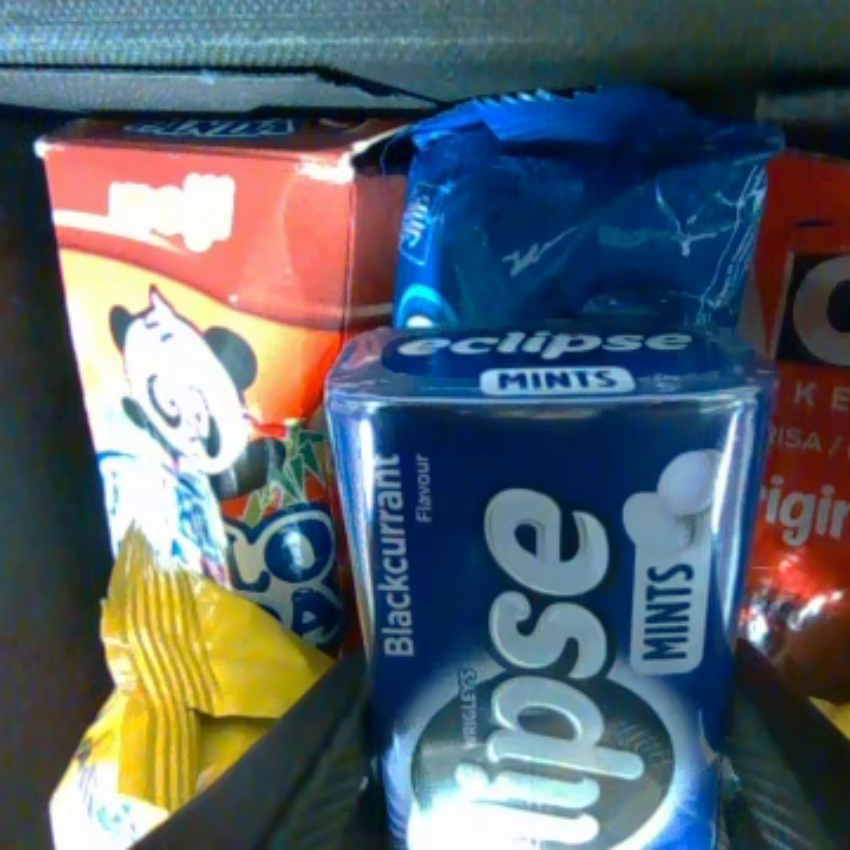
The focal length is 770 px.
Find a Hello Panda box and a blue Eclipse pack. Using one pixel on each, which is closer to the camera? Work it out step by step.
Hello Panda box: at (223, 213), depth ≈ 10.3 cm
Blue Eclipse pack: at (548, 449), depth ≈ 6.3 cm
Comparison: 6.3 < 10.3
Closer to the camera: blue Eclipse pack
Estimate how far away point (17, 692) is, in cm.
13.1
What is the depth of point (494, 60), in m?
0.072
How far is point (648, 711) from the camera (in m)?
0.071
